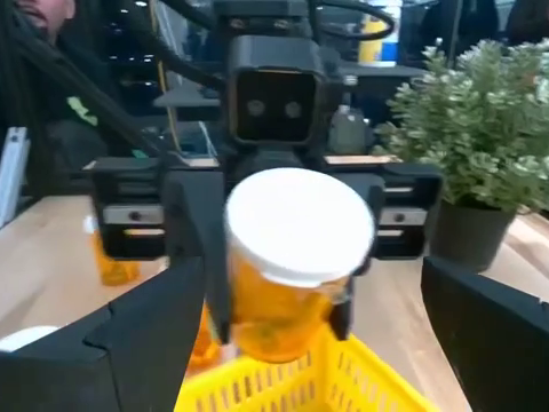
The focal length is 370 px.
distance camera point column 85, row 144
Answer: 631 millimeters
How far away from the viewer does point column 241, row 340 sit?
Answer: 139 millimeters
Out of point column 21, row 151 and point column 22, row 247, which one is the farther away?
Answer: Point column 21, row 151
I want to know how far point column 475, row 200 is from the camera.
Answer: 333 millimeters
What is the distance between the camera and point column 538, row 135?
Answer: 286 millimeters
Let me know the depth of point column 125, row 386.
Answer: 64 millimeters
